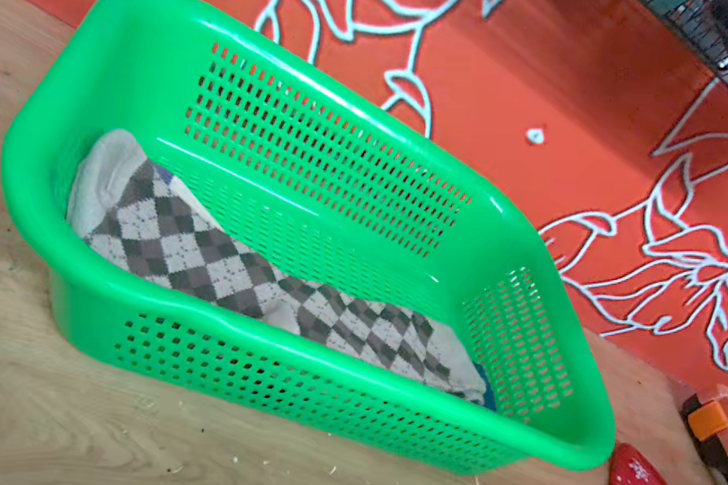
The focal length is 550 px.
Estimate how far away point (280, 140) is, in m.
0.431
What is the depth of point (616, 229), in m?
0.622
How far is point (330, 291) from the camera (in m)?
0.378
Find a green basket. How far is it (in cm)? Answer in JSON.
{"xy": [311, 173], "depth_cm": 44.9}
